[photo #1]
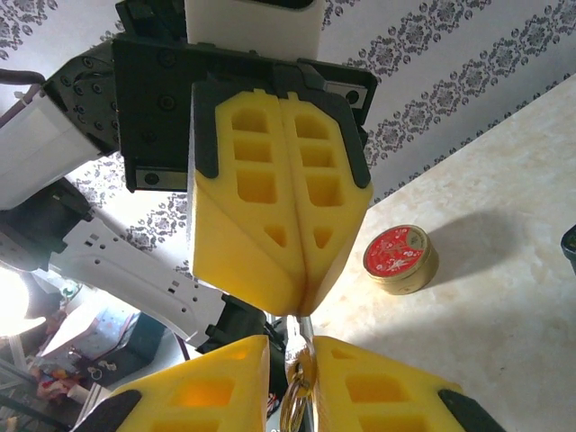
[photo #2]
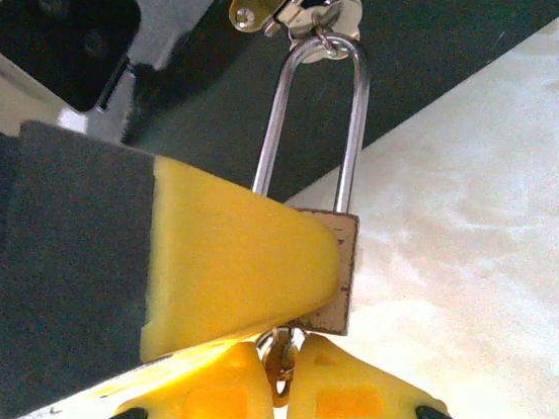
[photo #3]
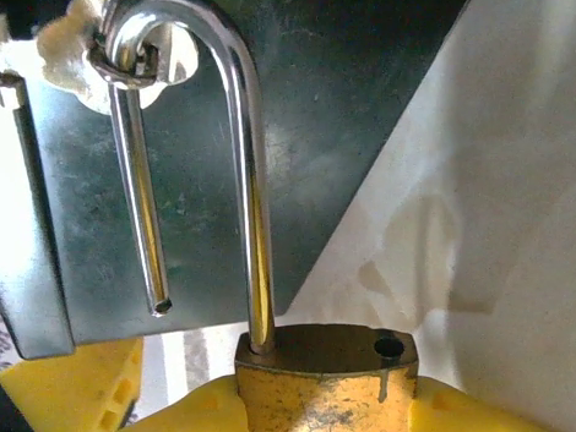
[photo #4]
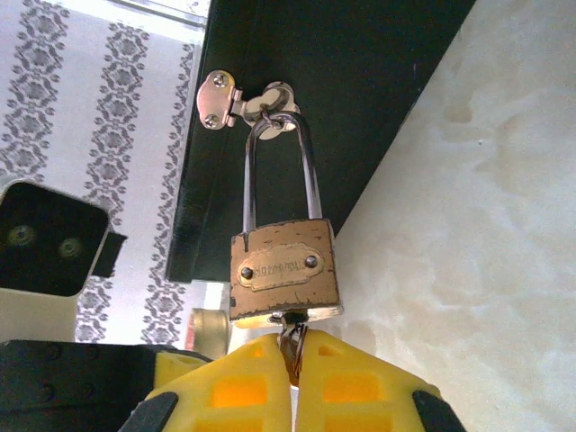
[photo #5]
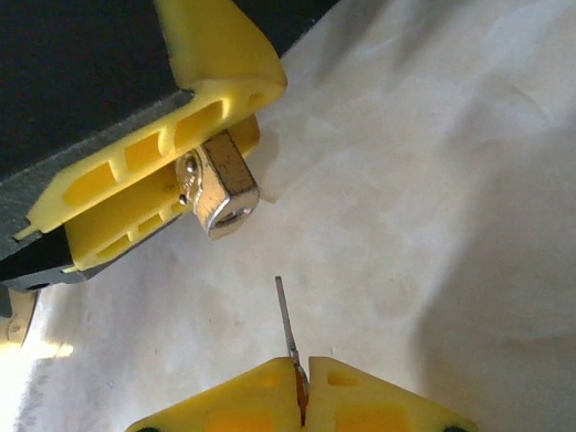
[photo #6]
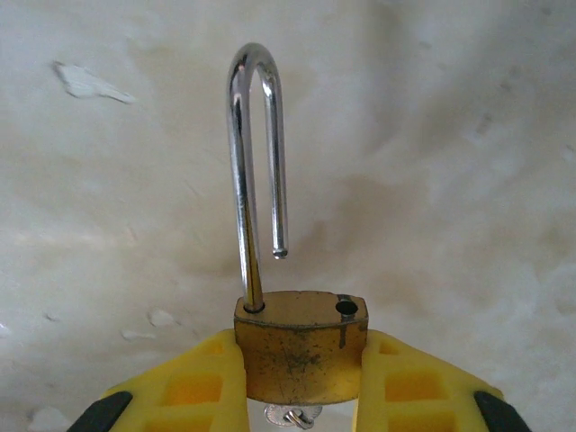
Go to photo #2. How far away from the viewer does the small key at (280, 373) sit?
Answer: 7.6 cm
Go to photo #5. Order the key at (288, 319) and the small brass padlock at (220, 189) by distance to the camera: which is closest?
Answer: the small brass padlock
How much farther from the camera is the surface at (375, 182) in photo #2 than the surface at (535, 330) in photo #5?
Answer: 8.4 cm
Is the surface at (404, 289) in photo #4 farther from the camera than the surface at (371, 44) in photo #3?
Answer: yep
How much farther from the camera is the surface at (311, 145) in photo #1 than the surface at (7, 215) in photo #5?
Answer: 3.8 cm
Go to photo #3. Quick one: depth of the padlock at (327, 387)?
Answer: 7.8 cm
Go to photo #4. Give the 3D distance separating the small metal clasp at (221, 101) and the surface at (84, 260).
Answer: 9.4 cm
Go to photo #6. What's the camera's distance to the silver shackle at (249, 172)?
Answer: 7.4 cm
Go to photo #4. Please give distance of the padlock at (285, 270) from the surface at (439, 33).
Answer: 10.4 cm
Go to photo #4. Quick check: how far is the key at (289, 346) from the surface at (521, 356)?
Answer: 6.0 cm
